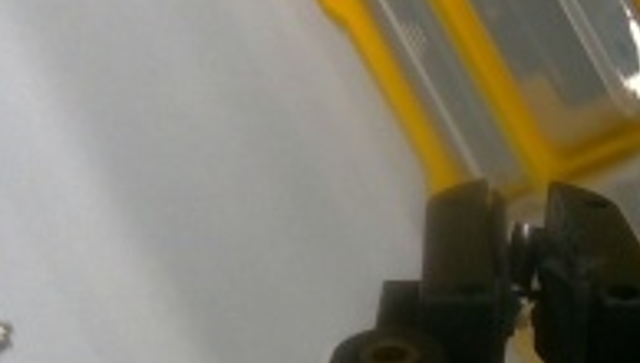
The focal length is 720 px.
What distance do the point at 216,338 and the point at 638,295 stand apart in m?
0.27

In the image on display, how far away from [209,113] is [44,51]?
7.4 centimetres

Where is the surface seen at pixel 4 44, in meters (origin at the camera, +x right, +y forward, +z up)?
(-0.133, 0.337, 0.058)

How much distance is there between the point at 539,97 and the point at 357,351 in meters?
0.15

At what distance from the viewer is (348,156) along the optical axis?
33.7cm

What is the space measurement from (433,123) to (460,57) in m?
0.08

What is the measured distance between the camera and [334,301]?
0.33 m

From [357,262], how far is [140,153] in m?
0.11

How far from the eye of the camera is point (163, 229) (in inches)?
12.94

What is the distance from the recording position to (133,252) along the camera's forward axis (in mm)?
327

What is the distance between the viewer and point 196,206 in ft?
1.09

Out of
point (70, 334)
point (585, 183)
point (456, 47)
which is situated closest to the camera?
point (585, 183)

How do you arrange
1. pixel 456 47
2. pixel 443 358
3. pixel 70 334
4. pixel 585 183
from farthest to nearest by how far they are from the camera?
pixel 70 334 > pixel 456 47 > pixel 585 183 > pixel 443 358

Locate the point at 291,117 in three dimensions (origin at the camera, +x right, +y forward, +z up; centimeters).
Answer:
(-1.1, 33.9, 2.9)

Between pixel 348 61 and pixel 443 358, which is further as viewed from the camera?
pixel 348 61

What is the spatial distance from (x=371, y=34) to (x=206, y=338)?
152 millimetres

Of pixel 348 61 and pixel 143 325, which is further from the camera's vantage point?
pixel 348 61

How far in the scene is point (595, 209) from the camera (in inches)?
4.03

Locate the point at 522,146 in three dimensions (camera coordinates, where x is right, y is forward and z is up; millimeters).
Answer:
(65, 223, 11)

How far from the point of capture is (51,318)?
32.1 centimetres

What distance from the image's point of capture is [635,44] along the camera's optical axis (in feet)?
0.46

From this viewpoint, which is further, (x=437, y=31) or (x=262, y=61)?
(x=262, y=61)

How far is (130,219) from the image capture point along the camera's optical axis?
329 millimetres
